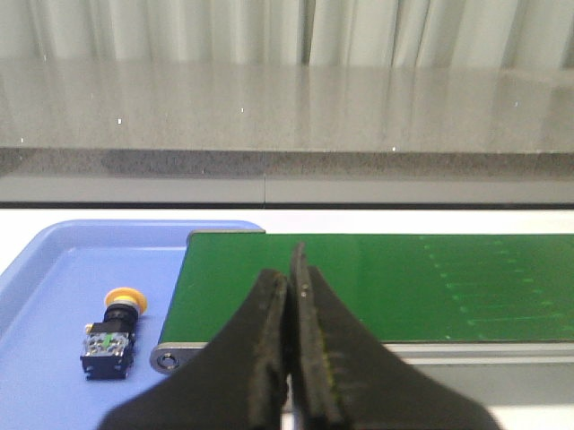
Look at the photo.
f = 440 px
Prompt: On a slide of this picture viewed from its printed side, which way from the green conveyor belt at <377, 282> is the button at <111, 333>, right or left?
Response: left

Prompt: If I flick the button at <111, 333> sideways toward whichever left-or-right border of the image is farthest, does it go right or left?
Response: right

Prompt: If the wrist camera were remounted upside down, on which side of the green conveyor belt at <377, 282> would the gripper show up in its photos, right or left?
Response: right

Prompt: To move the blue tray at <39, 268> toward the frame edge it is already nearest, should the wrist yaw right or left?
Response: right

